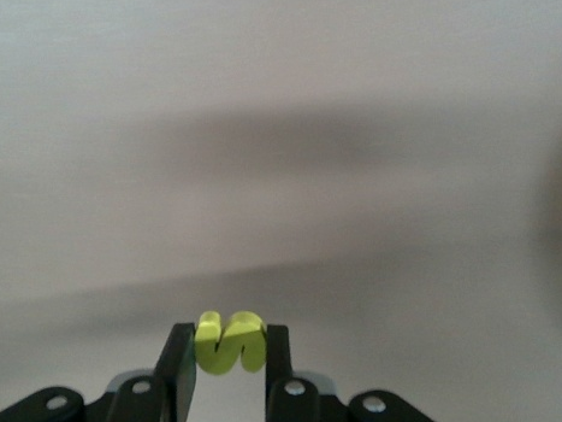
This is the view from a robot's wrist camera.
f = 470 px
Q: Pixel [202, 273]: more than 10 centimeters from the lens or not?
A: Yes
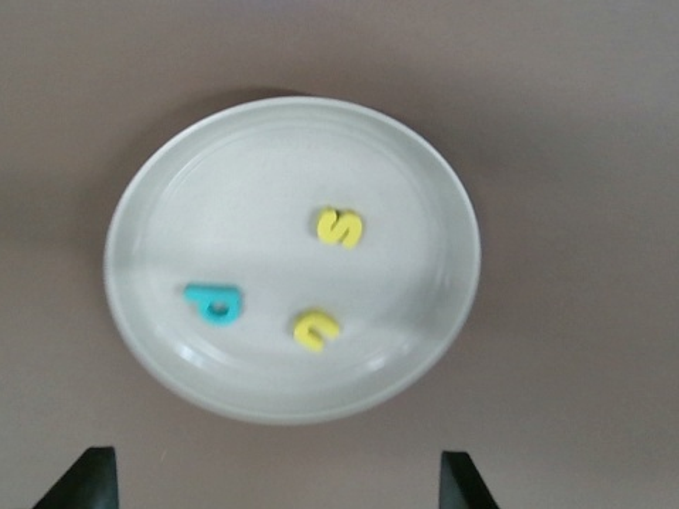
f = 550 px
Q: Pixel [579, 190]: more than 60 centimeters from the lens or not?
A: No
